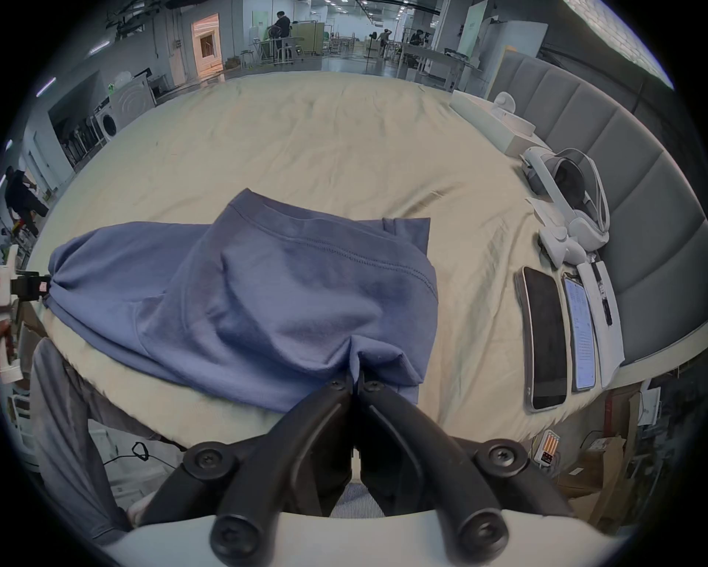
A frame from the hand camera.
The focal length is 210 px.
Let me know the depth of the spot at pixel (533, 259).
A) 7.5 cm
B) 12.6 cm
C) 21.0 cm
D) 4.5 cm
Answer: C
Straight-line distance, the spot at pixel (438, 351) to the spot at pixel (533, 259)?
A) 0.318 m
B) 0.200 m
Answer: B
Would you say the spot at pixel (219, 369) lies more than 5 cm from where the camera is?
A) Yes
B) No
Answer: A
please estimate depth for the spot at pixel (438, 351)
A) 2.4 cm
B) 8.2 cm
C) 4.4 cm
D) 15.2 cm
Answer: D
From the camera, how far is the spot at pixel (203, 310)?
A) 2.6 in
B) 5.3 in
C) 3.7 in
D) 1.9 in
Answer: B
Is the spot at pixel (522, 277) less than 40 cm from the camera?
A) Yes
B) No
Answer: A
